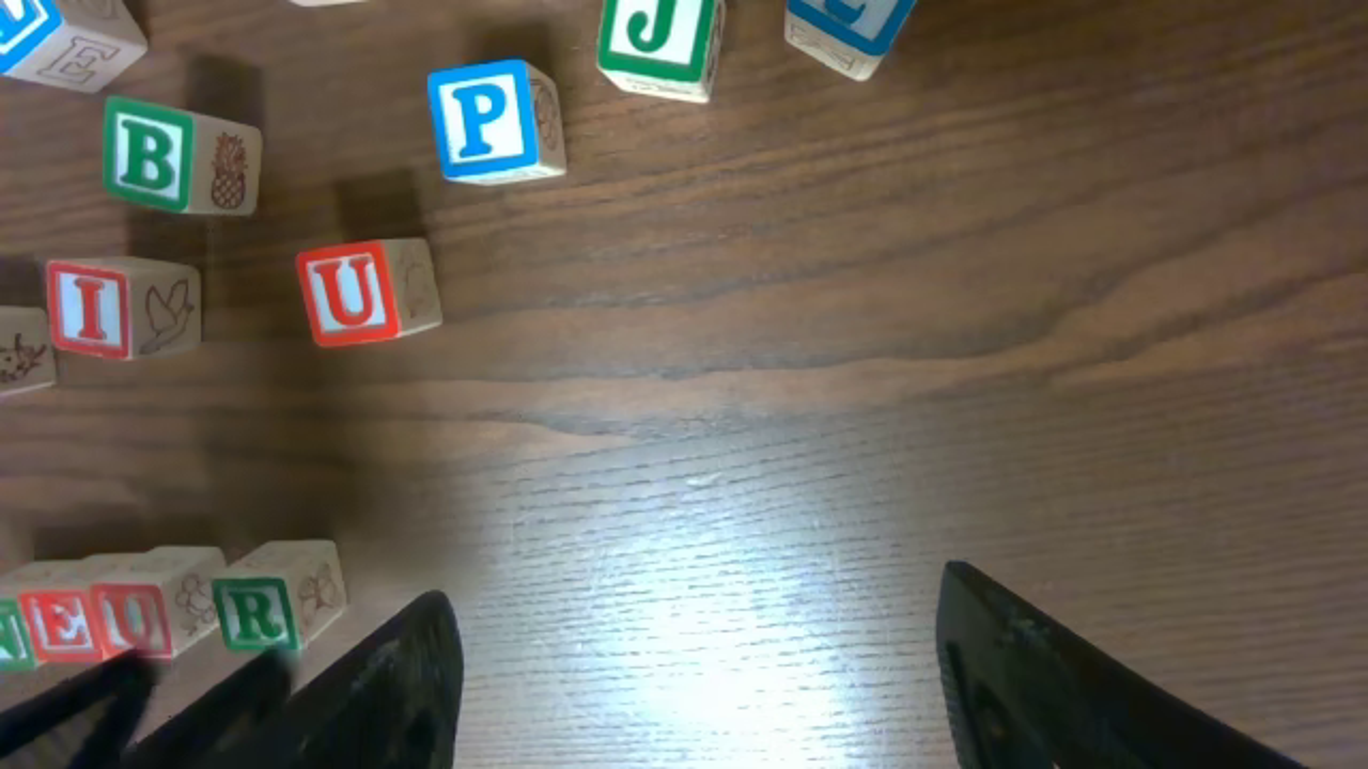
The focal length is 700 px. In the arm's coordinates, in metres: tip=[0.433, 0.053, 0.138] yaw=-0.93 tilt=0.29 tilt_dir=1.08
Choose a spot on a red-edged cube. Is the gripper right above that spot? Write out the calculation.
Red-edged cube: at (368, 280)
Spot straight below the gripper: (733, 416)
Offset right in the picture ~ -0.111 m
Offset up in the picture ~ 0.045 m
Picture right, in the arm's axes = (cos(yaw), sin(yaw)) = (cos(-0.93), sin(-0.93)) = (0.598, -0.802)
Picture up, in the arm's axes = (-sin(yaw), cos(yaw)) = (0.802, 0.598)
Move = offset right * picture right + offset up * picture up = -0.111 * (0.598, -0.802) + 0.045 * (0.802, 0.598) = (-0.030, 0.116) m
Goal = tip + move = (0.433, 0.053) + (-0.030, 0.116) = (0.403, 0.169) m
Distance to move = sqrt((-0.030)**2 + 0.116**2) = 0.120 m
Lined up (within 0.02 m)? 0.120 >= 0.02, so no
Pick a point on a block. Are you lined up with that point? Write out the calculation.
Block: at (492, 99)
Spot straight below the gripper: (733, 416)
Offset right in the picture ~ -0.069 m
Offset up in the picture ~ 0.096 m
Picture right, in the arm's axes = (cos(yaw), sin(yaw)) = (cos(-0.93), sin(-0.93)) = (0.598, -0.802)
Picture up, in the arm's axes = (-sin(yaw), cos(yaw)) = (0.802, 0.598)
Move = offset right * picture right + offset up * picture up = -0.069 * (0.598, -0.802) + 0.096 * (0.802, 0.598) = (0.036, 0.113) m
Goal = tip + move = (0.433, 0.053) + (0.036, 0.113) = (0.469, 0.166) m
Distance to move = sqrt(0.036**2 + 0.113**2) = 0.119 m
Lined up (within 0.02 m)? 0.119 >= 0.02, so no
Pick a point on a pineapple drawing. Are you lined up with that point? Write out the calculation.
Pineapple drawing: at (229, 152)
Spot straight below the gripper: (733, 416)
Offset right in the picture ~ -0.165 m
Offset up in the picture ~ 0.086 m
Picture right, in the arm's axes = (cos(yaw), sin(yaw)) = (cos(-0.93), sin(-0.93)) = (0.598, -0.802)
Picture up, in the arm's axes = (-sin(yaw), cos(yaw)) = (0.802, 0.598)
Move = offset right * picture right + offset up * picture up = -0.165 * (0.598, -0.802) + 0.086 * (0.802, 0.598) = (-0.030, 0.184) m
Goal = tip + move = (0.433, 0.053) + (-0.030, 0.184) = (0.403, 0.237) m
Distance to move = sqrt((-0.030)**2 + 0.184**2) = 0.186 m
Lined up (within 0.02 m)? 0.186 >= 0.02, so no
